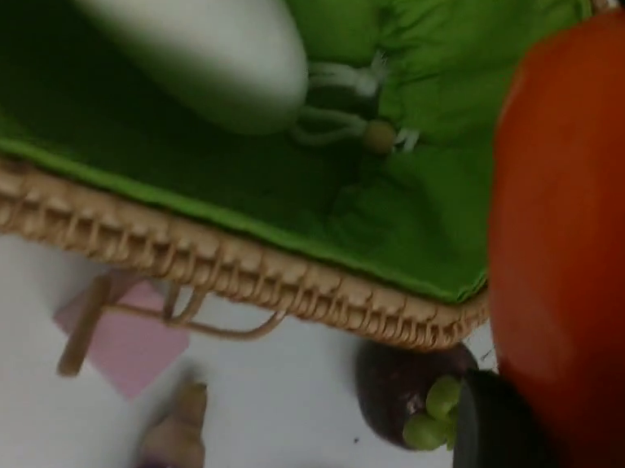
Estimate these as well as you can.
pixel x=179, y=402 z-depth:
34.6cm
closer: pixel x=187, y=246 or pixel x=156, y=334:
pixel x=187, y=246
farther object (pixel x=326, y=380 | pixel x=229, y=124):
pixel x=326, y=380
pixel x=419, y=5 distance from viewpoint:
33.7cm
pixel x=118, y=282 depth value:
30.4cm
